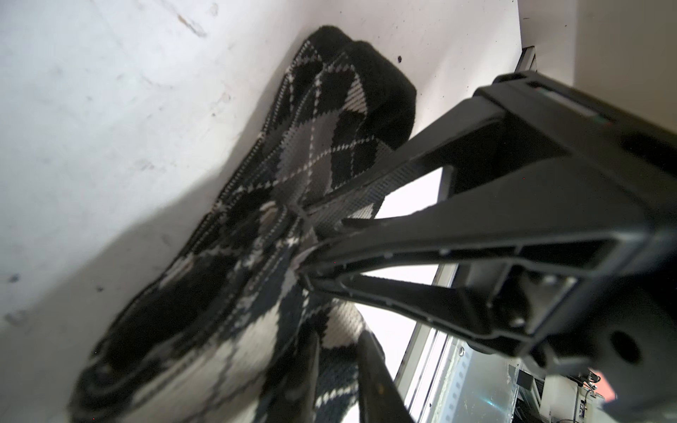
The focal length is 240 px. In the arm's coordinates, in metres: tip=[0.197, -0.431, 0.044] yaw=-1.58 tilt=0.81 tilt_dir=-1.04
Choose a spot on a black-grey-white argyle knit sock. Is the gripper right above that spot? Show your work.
Black-grey-white argyle knit sock: pixel (339, 106)
Spot straight below the gripper: (334, 343)
Offset right in the picture ~ 0.013 m
Offset up in the picture ~ 0.090 m
Picture right, in the arm's axes = (cos(yaw), sin(yaw)) = (cos(-1.58), sin(-1.58)) = (-0.009, -1.000)
Picture up, in the arm's axes = (-sin(yaw), cos(yaw)) = (1.000, -0.009)
Move = offset right * picture right + offset up * picture up = 0.013 * (-0.009, -1.000) + 0.090 * (1.000, -0.009) = (0.090, -0.014) m
New position = tip + move = (0.197, -0.431) + (0.090, -0.014) = (0.287, -0.445) m
Distance to move = sqrt(0.090**2 + (-0.014)**2) = 0.091 m
Lined up (within 0.02 m)? 0.091 >= 0.02, so no
